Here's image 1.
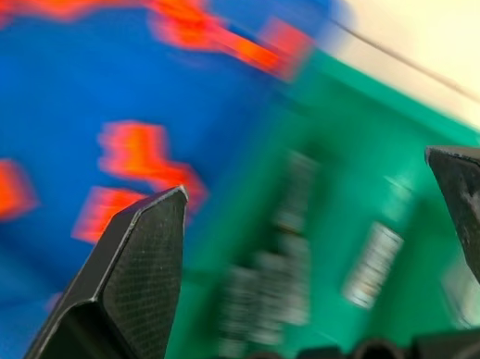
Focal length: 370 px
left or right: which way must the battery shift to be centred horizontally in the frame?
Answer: Left
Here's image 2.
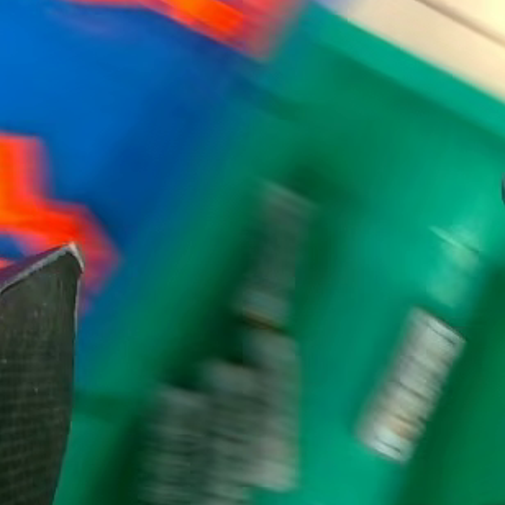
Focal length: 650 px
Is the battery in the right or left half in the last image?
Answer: Right
